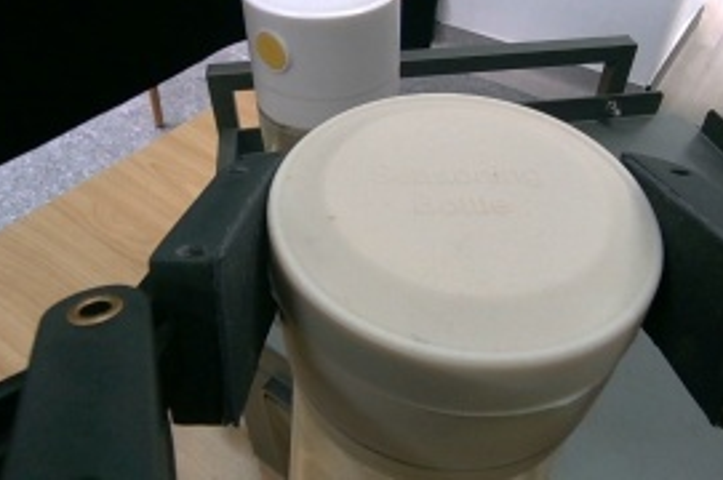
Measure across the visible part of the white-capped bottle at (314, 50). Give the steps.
Real span ≈ 5.1 cm
Edges: (252, 59), (397, 39)
Span in the image = √((397 − 252)² + (59 − 39)²) = 146 px
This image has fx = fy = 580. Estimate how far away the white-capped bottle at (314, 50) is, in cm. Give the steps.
Distance = focal length × real span ÷ span in the image = 580 × 5.1 ÷ 146 = 20.3 cm
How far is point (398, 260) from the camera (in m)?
0.066
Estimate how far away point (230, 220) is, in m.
0.072
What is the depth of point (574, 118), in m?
0.355
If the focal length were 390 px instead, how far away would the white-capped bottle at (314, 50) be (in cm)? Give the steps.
Distance = focal length × real span ÷ span in the image = 390 × 5.1 ÷ 146 = 13.6 cm
